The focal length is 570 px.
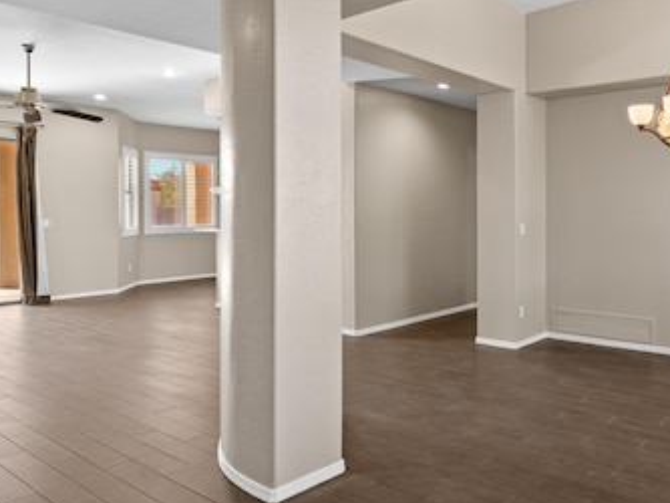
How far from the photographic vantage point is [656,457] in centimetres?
304

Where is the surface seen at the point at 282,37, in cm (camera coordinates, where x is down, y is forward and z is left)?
(-103, 268, 24)

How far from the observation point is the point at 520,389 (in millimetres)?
4252

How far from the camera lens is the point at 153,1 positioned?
12.0 feet

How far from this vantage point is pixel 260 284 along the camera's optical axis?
2845 mm

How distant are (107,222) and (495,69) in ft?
23.5

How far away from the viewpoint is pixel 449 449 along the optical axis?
3.29m

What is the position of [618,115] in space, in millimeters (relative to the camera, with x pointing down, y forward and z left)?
(-1317, 5102, -2760)

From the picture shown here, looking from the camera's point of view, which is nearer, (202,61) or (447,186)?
(202,61)

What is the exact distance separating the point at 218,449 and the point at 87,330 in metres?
4.08

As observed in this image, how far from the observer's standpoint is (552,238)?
5709 mm

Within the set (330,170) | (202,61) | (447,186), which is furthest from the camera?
(447,186)

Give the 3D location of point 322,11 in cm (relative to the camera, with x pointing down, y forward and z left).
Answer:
(-124, 282, 5)

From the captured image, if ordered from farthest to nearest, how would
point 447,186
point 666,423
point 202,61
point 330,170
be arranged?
point 447,186 → point 202,61 → point 666,423 → point 330,170

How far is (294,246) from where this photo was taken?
2818mm

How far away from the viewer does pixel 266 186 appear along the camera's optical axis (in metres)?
2.78

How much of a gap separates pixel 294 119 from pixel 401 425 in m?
2.08

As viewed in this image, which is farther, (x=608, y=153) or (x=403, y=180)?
(x=403, y=180)

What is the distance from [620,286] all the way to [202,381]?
391cm

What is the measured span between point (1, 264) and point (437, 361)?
7667 millimetres

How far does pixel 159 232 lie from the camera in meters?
10.9

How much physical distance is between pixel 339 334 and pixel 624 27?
3.84 m

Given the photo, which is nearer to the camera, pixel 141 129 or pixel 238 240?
pixel 238 240
